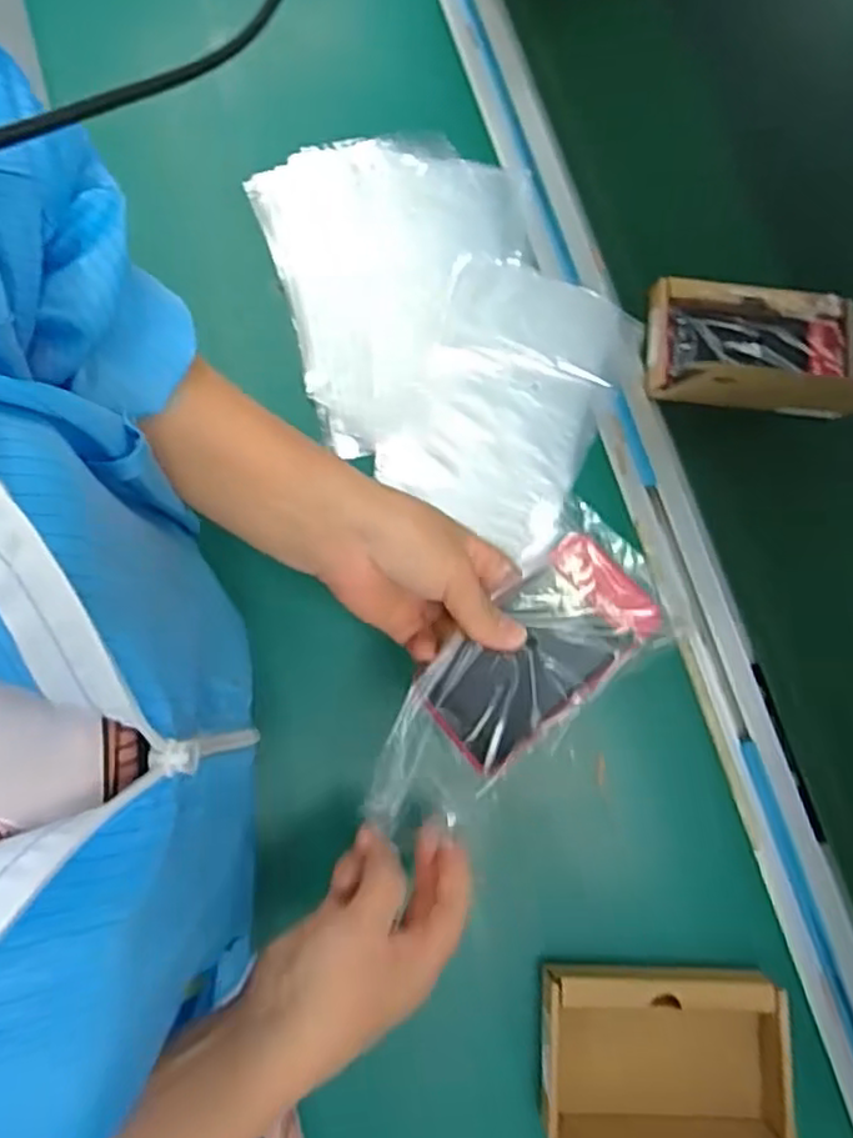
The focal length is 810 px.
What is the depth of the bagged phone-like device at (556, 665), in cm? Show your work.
Edge pixels: (633, 547), (377, 826)
Real size ≈ 19.1 cm
Size in the image = √((633 − 377)² + (826 − 547)²) = 379 px
Depth = focal length × real size ÷ size in the image = 810 × 19.1 ÷ 379 = 40.8 cm
